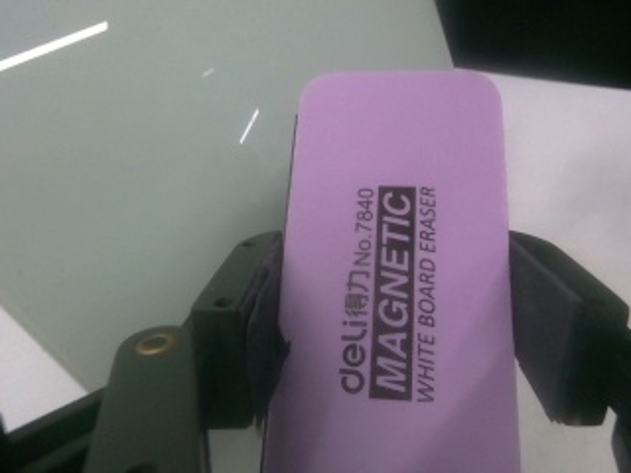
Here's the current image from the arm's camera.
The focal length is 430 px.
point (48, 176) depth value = 11 centimetres
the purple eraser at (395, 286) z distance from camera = 8 centimetres
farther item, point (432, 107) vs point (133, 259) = Point (133, 259)
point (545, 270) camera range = 7 centimetres
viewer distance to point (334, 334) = 8 centimetres
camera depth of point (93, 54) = 12 centimetres
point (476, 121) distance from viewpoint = 9 centimetres
